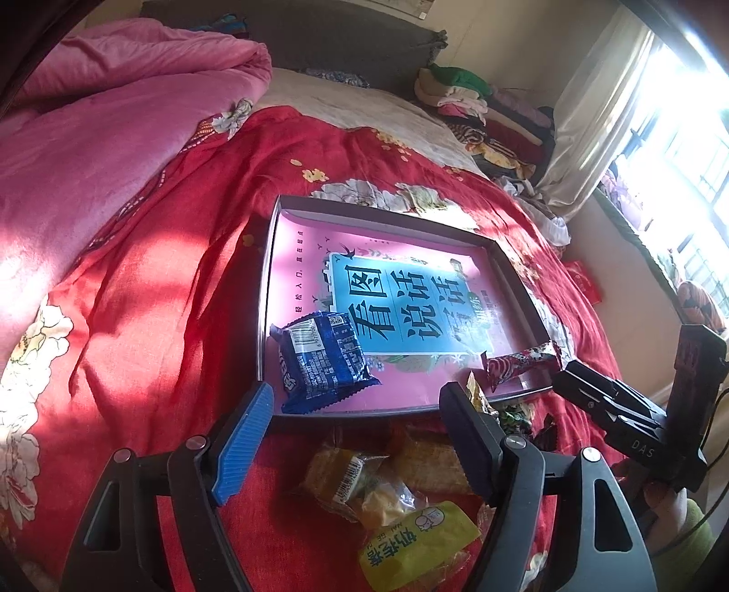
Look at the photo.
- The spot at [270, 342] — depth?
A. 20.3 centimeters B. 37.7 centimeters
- A
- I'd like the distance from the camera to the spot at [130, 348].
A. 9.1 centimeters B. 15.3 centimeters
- B
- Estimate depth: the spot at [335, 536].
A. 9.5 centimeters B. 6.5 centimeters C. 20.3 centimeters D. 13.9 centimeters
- D
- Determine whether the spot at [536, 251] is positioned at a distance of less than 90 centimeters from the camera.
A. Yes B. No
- A
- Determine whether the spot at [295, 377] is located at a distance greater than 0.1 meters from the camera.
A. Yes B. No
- A
